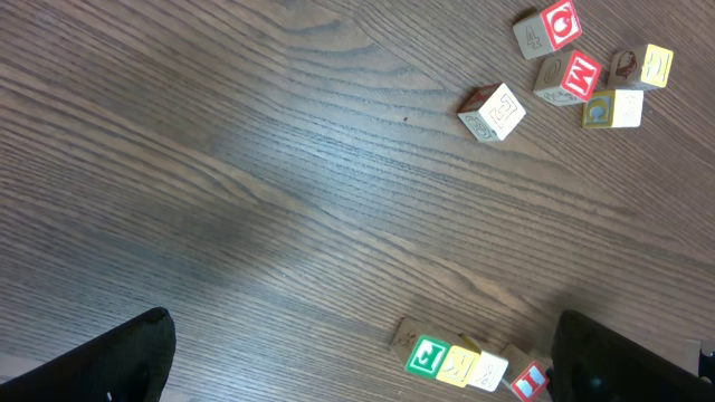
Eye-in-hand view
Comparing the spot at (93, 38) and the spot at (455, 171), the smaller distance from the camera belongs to the spot at (93, 38).
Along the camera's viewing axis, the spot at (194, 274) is 24.5 cm out.
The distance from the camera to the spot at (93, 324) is 23.1 cm.
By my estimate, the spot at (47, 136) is 21.0 cm from the camera.
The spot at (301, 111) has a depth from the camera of 24.9 cm.
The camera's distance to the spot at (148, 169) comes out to 22.7 cm.
